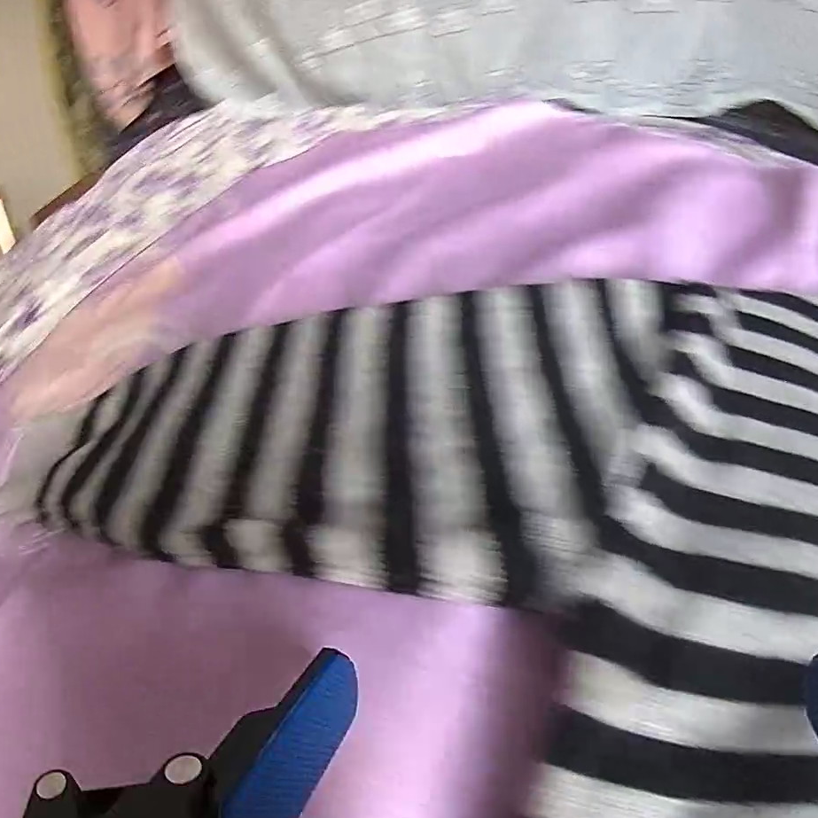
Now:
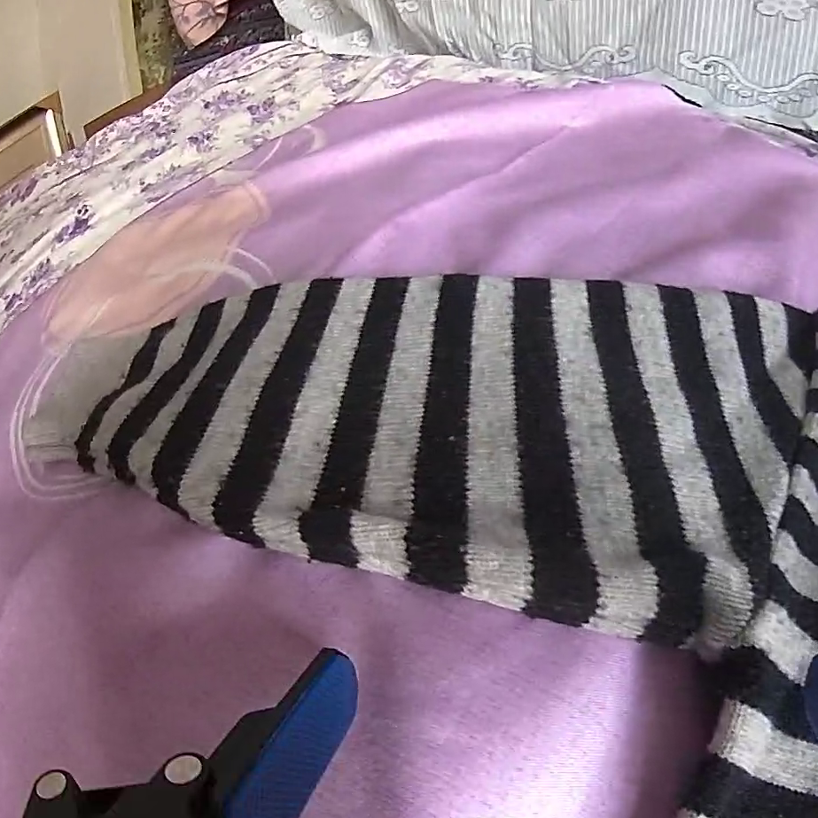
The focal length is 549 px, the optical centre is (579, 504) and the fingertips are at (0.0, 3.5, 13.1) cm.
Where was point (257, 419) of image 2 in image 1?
[176, 460]
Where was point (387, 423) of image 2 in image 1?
[279, 446]
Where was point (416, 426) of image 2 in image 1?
[302, 445]
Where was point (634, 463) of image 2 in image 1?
[487, 445]
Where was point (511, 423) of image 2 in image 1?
[378, 428]
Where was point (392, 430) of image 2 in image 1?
[283, 451]
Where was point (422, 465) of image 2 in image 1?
[306, 476]
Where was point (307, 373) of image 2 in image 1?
[216, 415]
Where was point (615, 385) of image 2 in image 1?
[475, 381]
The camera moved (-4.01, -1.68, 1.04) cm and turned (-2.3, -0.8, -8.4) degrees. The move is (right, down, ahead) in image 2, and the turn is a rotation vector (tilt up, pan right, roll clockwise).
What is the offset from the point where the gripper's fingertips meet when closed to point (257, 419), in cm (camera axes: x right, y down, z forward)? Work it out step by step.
In image 1: (176, 460)
Lens distortion: too large to triangulate
Estimated depth ≈ 14.7 cm
Right of the camera ≈ -10.0 cm
Down from the camera ≈ -2.6 cm
Offset = (right, down, depth) - fingertips = (-10.0, -2.6, 14.7) - (0.0, 3.5, 13.1) = (-10.0, -6.1, 1.6) cm
Would closing now pinch that exact spot? no
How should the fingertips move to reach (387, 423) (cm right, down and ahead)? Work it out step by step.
In image 1: (279, 446)
Lens distortion: too large to triangulate
Estimated depth ≈ 15.5 cm
Right of the camera ≈ -5.7 cm
Down from the camera ≈ -2.4 cm
Offset = (right, down, depth) - fingertips = (-5.7, -2.4, 15.5) - (0.0, 3.5, 13.1) = (-5.7, -5.9, 2.4) cm
Would closing now pinch that exact spot? no
